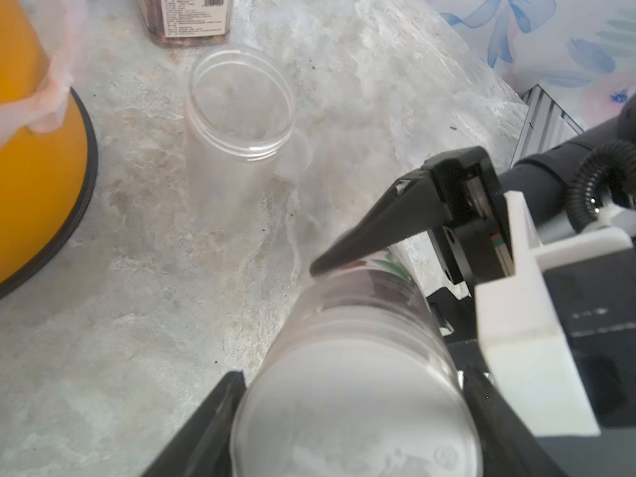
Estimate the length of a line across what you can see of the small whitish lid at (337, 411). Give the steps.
Actual size ≈ 5.6 cm
Edge pixels: (237, 411), (468, 411)
Size in pixels = 468 - 237 = 231 px
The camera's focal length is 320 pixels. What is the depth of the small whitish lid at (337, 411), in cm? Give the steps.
Depth = focal length * actual size / size in pixels = 320 * 5.6 / 231 = 7.8 cm
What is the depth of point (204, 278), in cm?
28.2
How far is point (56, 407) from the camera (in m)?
0.221
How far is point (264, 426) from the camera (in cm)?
7.8
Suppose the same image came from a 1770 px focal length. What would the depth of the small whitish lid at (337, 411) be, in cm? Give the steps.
Depth = focal length * actual size / size in pixels = 1770 * 5.6 / 231 = 42.9 cm
